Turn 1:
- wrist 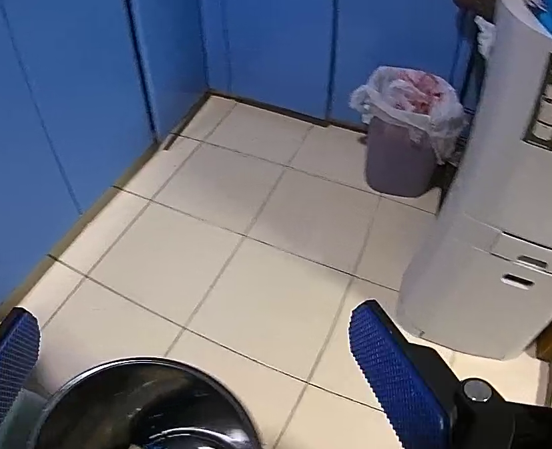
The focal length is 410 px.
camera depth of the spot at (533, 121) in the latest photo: 46 cm
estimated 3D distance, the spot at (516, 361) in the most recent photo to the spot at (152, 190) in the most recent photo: 111 cm
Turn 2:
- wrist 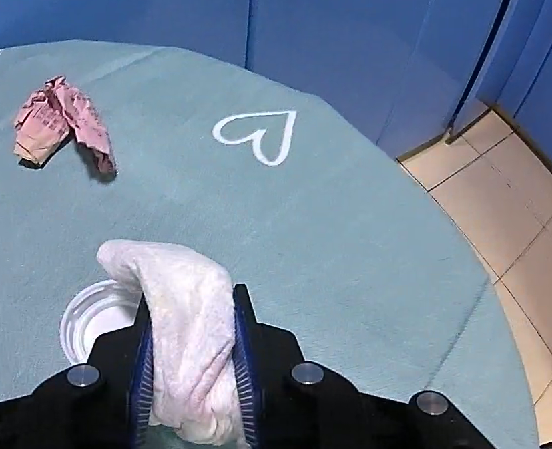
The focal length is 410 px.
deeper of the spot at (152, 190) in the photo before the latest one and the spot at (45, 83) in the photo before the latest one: The spot at (152, 190) in the photo before the latest one
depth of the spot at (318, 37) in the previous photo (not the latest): 116 cm
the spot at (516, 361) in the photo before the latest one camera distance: 85 cm
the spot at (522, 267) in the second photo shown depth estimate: 96 cm
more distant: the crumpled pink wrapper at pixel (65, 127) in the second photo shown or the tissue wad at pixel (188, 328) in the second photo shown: The crumpled pink wrapper
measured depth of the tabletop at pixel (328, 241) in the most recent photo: 18 cm
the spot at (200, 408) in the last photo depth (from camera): 10 cm
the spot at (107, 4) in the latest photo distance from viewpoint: 31 cm
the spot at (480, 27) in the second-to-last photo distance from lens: 76 cm
